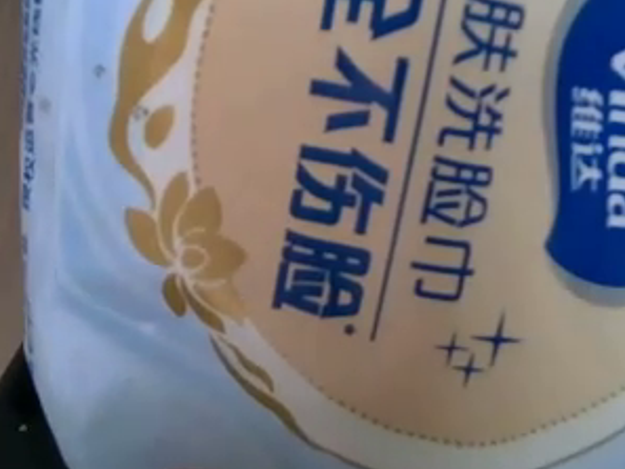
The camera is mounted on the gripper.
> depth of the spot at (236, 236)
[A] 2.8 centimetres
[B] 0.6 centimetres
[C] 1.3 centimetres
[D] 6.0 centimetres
D
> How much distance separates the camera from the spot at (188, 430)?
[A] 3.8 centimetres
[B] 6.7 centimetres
B
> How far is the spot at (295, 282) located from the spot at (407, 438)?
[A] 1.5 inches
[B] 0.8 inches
B
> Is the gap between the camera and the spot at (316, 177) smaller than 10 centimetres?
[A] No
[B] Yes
B
